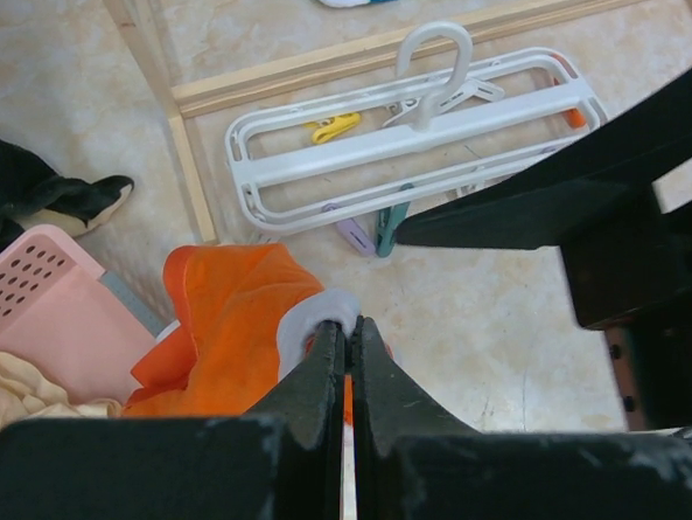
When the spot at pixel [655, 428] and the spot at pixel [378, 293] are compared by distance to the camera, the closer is the spot at pixel [655, 428].
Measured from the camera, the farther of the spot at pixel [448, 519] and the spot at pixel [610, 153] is the spot at pixel [610, 153].
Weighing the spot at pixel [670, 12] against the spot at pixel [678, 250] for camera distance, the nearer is the spot at pixel [678, 250].
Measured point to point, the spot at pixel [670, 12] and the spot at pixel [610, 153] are 55 cm apart.
